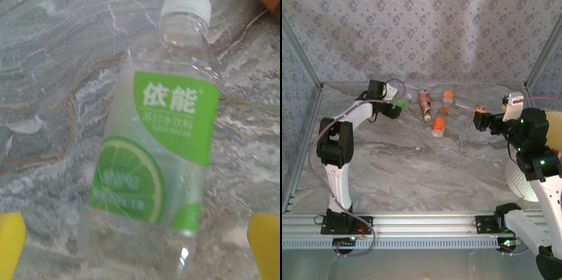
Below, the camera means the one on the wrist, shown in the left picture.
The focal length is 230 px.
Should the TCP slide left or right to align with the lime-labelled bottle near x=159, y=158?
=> right
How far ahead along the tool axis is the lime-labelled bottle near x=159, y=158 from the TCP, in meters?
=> around 0.02 meters
